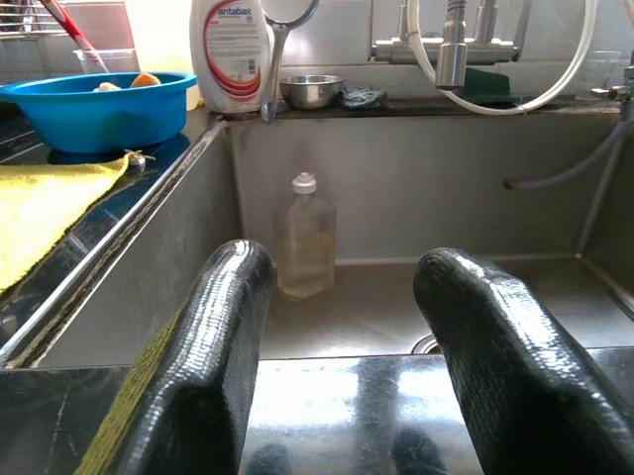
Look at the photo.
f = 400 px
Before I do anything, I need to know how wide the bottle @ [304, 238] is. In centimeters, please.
Close to 7.7 cm.
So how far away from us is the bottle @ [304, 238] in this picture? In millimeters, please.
The bottle @ [304, 238] sits about 509 mm away.
